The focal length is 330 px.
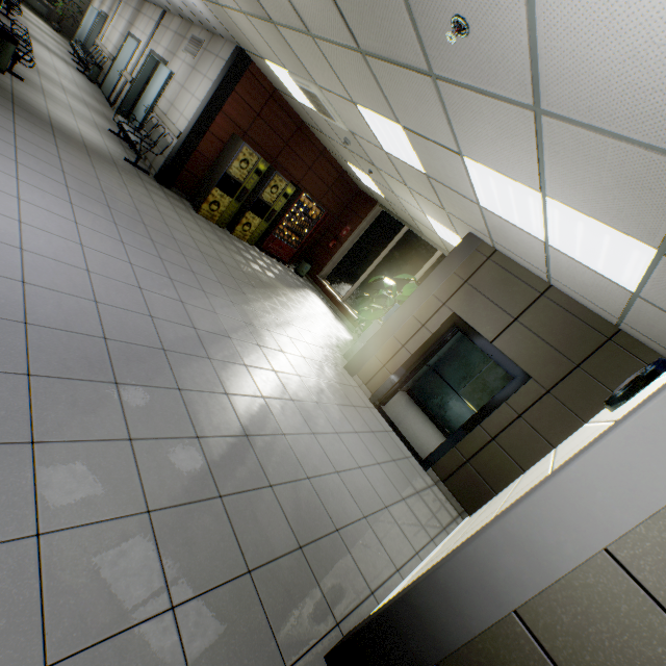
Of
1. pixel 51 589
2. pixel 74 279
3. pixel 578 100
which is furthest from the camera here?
pixel 74 279

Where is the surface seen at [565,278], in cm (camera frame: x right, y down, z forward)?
(297, -70, 425)

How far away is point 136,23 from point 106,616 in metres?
16.6

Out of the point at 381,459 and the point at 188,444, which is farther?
the point at 381,459

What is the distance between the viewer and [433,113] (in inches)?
128

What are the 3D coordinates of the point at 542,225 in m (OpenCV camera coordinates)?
(2.21, -1.14, 3.52)

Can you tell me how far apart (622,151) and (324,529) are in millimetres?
3322

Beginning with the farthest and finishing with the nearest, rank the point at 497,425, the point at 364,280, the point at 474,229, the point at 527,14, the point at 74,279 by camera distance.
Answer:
the point at 364,280, the point at 474,229, the point at 497,425, the point at 74,279, the point at 527,14

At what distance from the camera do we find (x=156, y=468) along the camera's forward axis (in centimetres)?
213

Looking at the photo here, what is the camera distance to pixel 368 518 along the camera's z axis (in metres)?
3.27

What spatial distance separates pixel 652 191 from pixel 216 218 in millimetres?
7922

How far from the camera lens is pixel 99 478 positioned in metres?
1.86

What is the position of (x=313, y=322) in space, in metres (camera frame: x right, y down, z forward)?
(-0.43, -0.25, 7.50)

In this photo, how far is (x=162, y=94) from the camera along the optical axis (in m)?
8.65

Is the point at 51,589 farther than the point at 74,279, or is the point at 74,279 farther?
the point at 74,279

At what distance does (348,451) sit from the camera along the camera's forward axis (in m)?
4.02

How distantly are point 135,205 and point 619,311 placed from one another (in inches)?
277

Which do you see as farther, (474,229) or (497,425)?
(474,229)

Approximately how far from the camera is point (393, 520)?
354 cm

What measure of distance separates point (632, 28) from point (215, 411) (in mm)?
3405

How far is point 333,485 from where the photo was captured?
3.29 m

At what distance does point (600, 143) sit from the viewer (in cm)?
204

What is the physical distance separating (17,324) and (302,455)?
2.48 m
